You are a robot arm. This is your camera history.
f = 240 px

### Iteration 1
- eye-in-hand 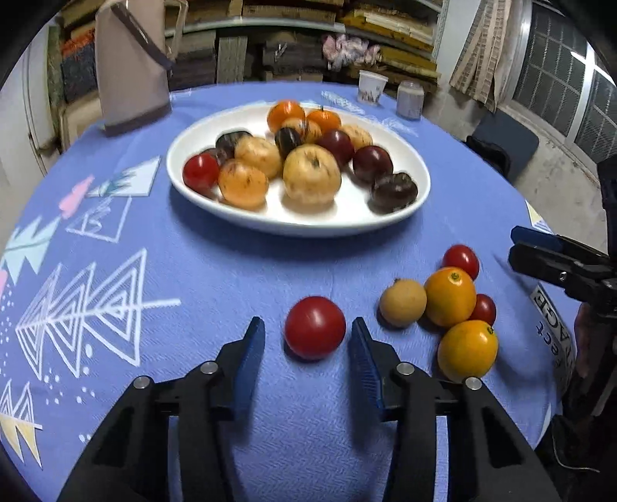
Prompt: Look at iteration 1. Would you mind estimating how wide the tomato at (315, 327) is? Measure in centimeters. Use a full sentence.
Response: In reality, the tomato at (315, 327) is 3.2 cm wide.


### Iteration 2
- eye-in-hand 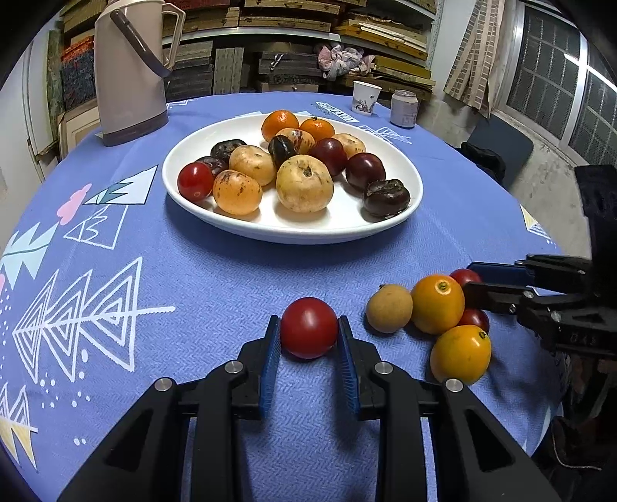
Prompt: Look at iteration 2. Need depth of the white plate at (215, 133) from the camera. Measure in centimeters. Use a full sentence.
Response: The camera is separated from the white plate at (215, 133) by 24.8 cm.

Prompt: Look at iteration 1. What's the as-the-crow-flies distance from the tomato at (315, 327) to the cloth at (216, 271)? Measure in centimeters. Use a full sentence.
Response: As the crow flies, the tomato at (315, 327) to the cloth at (216, 271) is 8.0 cm.

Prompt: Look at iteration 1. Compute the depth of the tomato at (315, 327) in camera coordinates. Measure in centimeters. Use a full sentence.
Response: The z-distance from the camera to the tomato at (315, 327) is 10.6 cm.

